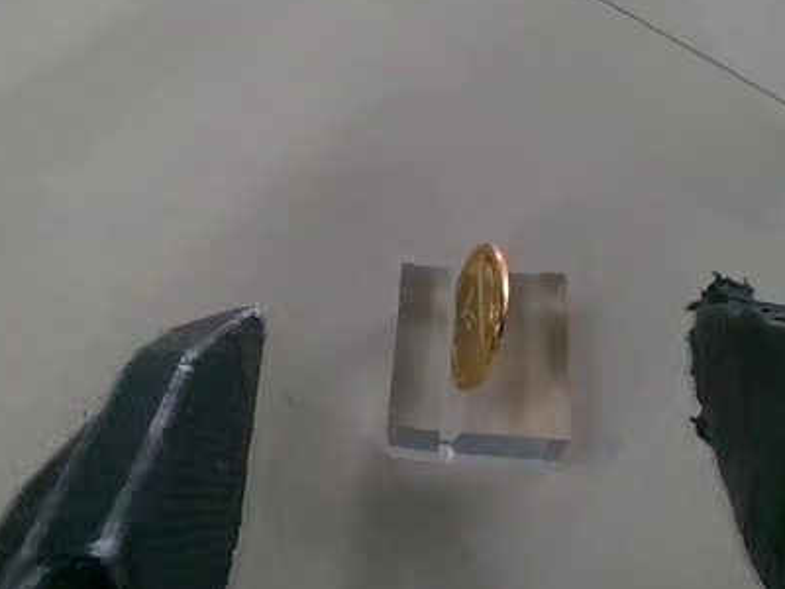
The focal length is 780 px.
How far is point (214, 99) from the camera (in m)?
0.164
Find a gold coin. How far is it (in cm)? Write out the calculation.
Pixel: (477, 315)
Edge pixels: (477, 386), (485, 243)
Size in the image = √((485 − 477)² + (386 − 243)²) = 143 px
Actual size ≈ 2.2 cm
Depth = focal length × actual size / size in the image = 780 × 2.2 / 143 = 12.0 cm
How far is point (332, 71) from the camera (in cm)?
16.9
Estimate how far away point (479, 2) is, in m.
0.181
